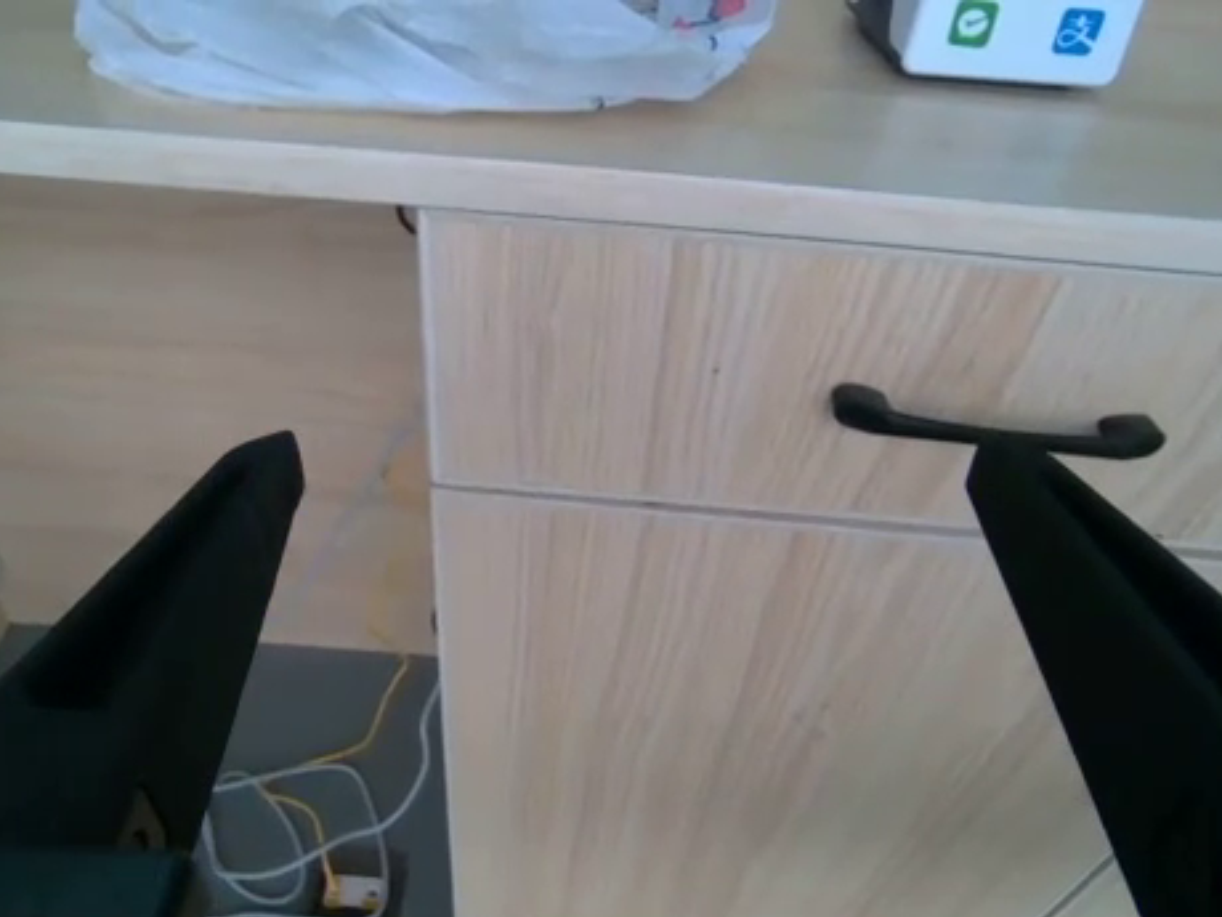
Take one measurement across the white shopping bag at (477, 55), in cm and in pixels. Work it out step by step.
Physical size ≈ 22.4 cm
Edge pixels: (91, 55), (747, 55)
Apparent size = 747 - 91 = 656 px
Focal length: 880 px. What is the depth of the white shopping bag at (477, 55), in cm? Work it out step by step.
Distance = focal length · physical size / apparent size = 880 · 22.4 / 656 = 30.0 cm
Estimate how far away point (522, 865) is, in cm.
64.6
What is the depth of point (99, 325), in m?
0.95
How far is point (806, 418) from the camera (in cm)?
33.7
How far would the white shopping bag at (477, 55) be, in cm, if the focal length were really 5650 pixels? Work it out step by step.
Distance = focal length · physical size / apparent size = 5650 · 22.4 / 656 = 192.9 cm
